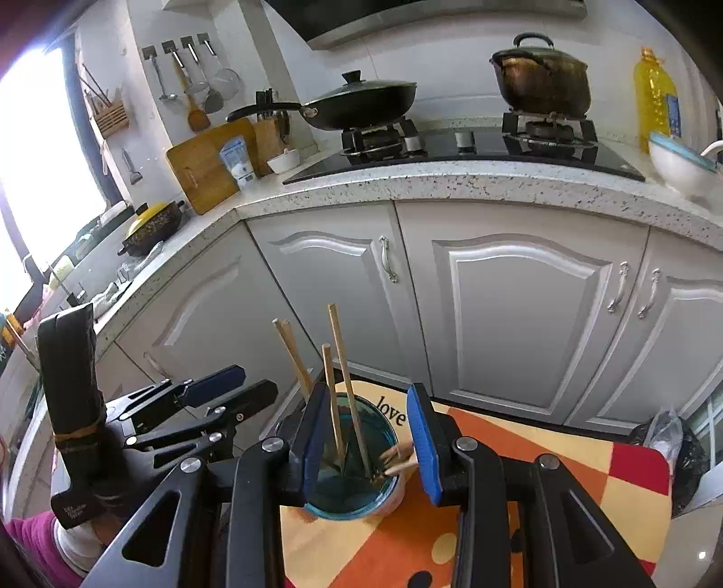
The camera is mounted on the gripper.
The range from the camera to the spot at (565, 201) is two hundred seventy-nine millimetres.
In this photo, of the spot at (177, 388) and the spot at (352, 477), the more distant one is the spot at (352, 477).
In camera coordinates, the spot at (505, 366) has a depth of six hundred seven millimetres.
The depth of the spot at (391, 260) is five hundred fifty millimetres.
